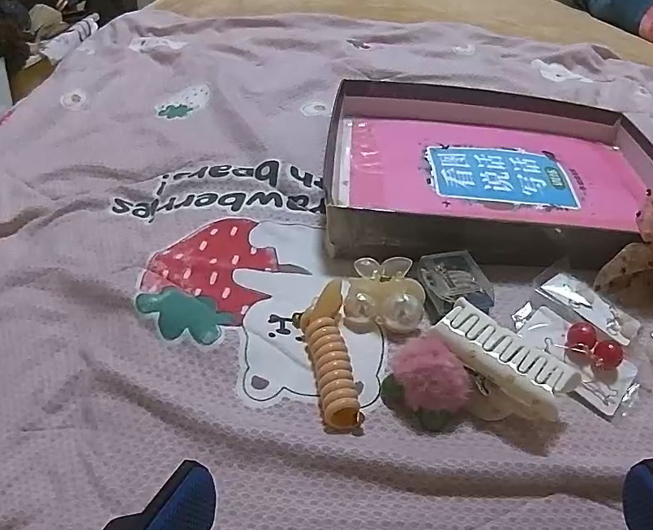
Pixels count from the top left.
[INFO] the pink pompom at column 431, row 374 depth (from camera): 22 cm
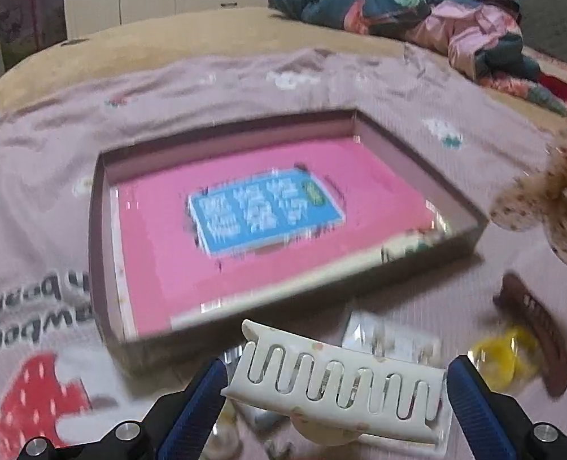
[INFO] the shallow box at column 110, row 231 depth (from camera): 28 cm
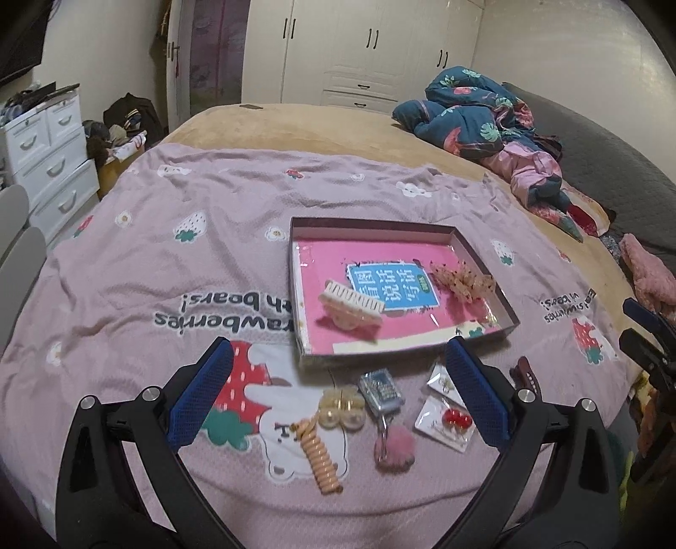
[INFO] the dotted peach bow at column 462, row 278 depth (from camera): 36 cm
